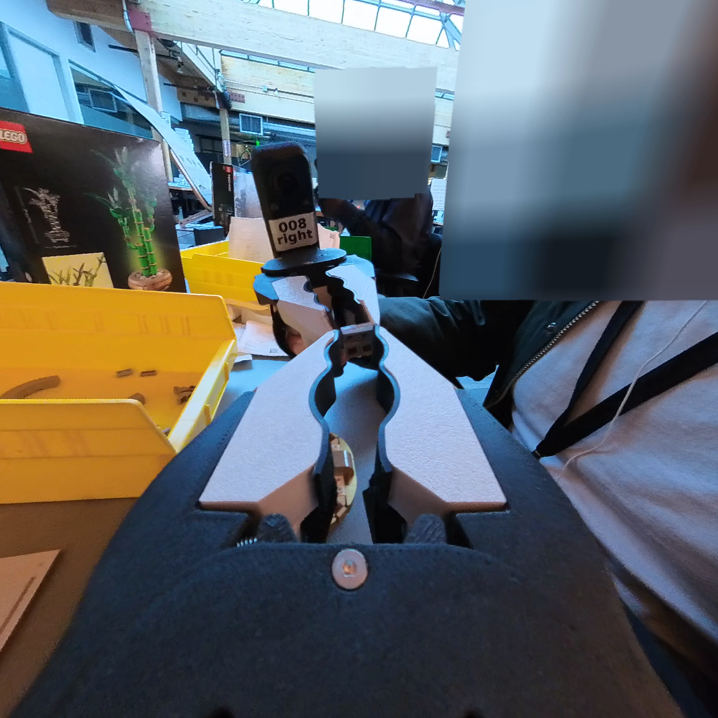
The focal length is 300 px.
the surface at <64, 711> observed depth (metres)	0.038
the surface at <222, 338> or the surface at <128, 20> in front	surface at <222, 338>
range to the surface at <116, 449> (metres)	0.201
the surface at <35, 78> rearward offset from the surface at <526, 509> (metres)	4.242
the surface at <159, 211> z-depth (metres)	0.460
